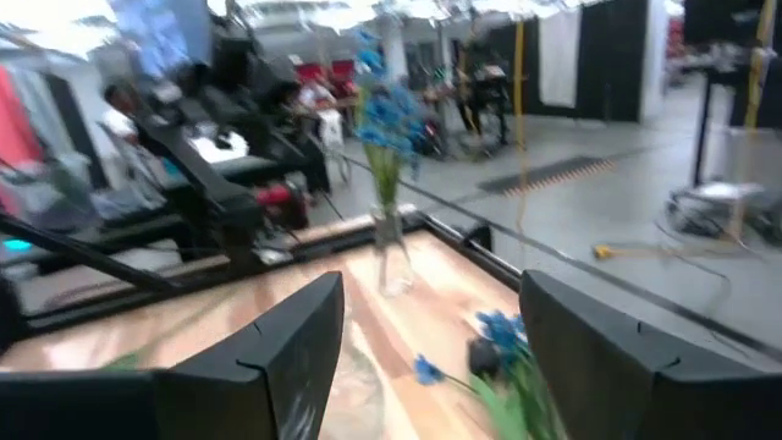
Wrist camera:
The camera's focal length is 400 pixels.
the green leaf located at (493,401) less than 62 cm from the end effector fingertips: Yes
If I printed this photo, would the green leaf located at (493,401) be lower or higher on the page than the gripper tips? Lower
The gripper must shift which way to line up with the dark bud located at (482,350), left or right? right
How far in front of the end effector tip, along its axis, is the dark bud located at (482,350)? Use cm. 26.1
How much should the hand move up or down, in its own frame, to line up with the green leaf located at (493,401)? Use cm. down: 23.9
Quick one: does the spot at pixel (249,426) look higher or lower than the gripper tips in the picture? Lower
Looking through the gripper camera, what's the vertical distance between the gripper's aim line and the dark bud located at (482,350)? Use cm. down: 22.8
